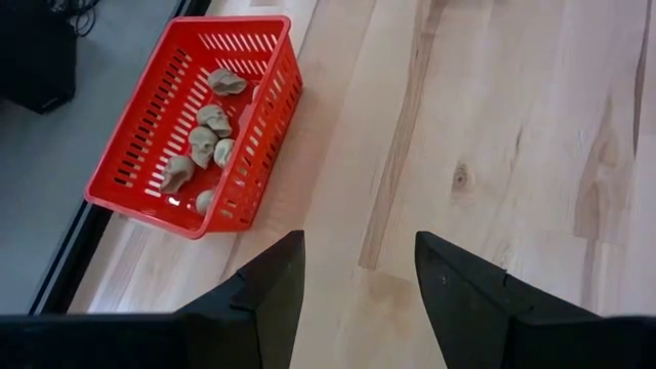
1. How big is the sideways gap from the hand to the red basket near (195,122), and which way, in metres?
0.125 metres left, more or less.
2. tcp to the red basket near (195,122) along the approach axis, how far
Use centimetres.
Roughly 18.5 centimetres.
